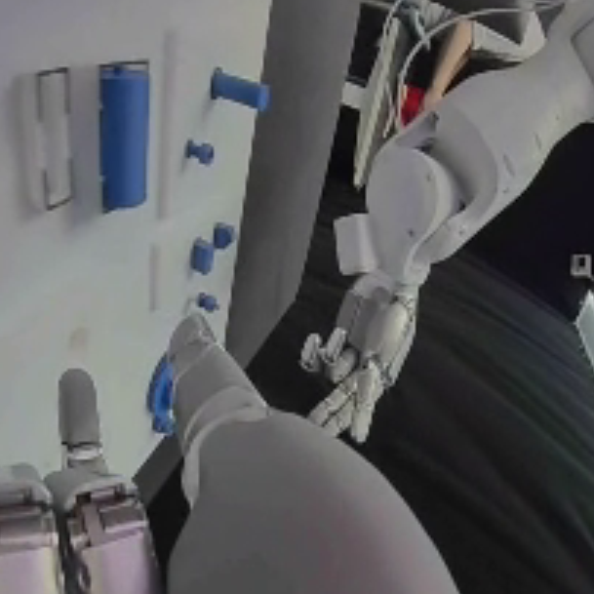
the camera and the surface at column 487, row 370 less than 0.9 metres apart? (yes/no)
no
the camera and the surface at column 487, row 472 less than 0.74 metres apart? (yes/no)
no
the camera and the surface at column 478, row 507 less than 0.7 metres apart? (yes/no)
no
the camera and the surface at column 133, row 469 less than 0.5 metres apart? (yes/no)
yes
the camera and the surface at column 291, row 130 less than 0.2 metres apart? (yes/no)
no
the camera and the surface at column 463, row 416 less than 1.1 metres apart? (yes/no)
no
